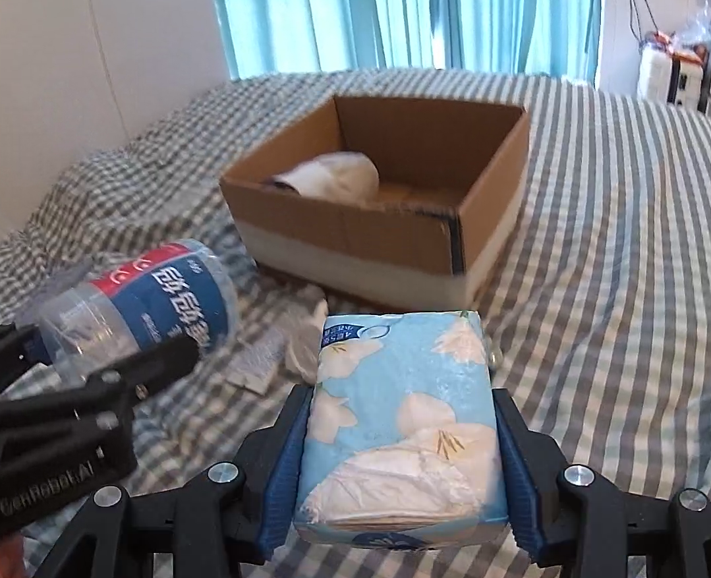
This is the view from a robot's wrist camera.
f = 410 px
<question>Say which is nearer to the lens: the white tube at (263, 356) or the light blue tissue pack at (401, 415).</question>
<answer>the light blue tissue pack</answer>
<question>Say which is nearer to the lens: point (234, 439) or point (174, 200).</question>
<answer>point (234, 439)</answer>
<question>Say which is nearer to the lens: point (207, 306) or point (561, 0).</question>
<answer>point (207, 306)</answer>
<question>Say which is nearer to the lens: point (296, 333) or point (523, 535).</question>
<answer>point (523, 535)</answer>
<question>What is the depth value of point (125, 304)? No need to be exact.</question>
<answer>0.15 m</answer>
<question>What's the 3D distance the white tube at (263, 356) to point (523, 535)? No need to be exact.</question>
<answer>0.25 m</answer>
